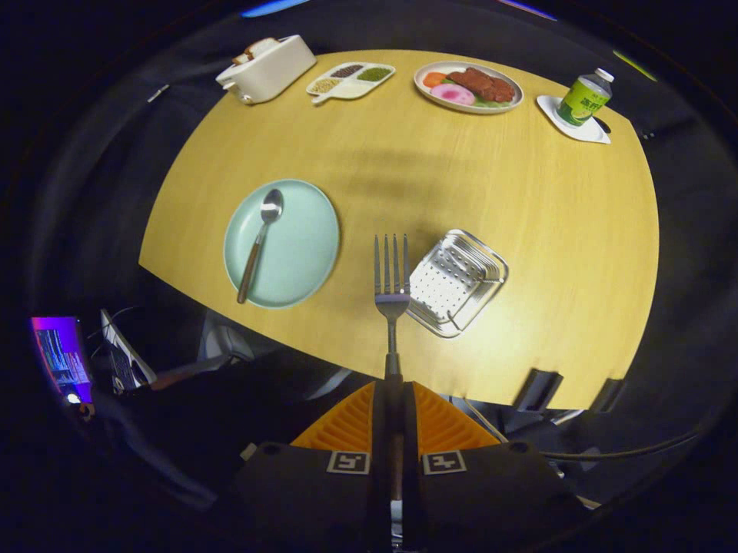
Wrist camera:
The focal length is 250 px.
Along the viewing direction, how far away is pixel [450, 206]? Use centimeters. The depth is 31.9 cm.
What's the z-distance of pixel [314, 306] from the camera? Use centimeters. About 36.9 cm.
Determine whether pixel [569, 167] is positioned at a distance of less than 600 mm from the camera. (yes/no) yes
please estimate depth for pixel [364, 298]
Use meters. Around 0.348 m.
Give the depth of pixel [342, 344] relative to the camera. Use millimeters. Pixel [342, 344] sits about 355 mm away.
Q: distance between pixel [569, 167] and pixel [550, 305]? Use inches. I'd say 10.1 in.
